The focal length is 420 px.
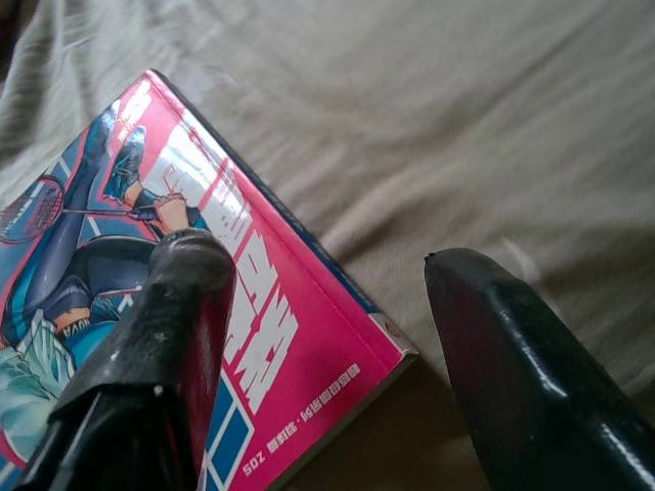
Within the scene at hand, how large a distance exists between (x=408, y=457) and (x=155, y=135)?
0.582 feet

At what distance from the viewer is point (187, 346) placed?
6.1cm

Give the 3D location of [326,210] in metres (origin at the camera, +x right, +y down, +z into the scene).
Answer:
(0.000, -0.012, 0.154)

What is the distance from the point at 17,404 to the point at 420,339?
162 mm

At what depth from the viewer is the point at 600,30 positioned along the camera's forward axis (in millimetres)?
141

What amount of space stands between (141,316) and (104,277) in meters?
0.130

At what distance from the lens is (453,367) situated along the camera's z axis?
10.0 centimetres

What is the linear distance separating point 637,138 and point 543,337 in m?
0.098

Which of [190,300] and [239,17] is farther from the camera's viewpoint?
[239,17]

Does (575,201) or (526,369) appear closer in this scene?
(526,369)

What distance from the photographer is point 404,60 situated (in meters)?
0.170

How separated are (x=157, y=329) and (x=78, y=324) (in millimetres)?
136

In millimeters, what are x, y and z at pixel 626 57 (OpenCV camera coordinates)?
(100, -61, 134)

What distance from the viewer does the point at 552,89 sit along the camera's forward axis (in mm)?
139

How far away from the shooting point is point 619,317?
0.116 m

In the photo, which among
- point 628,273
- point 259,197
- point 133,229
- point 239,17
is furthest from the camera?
point 239,17

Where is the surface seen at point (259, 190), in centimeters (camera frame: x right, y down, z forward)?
(-2.6, -2.1, 16.2)

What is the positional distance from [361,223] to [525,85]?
76mm

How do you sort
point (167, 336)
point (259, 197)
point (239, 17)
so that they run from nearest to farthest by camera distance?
point (167, 336) → point (259, 197) → point (239, 17)

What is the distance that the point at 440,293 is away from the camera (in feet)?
0.341

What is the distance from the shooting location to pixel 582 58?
0.139 m

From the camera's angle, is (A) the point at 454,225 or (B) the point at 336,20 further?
(B) the point at 336,20

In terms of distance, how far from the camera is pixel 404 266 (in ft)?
0.442
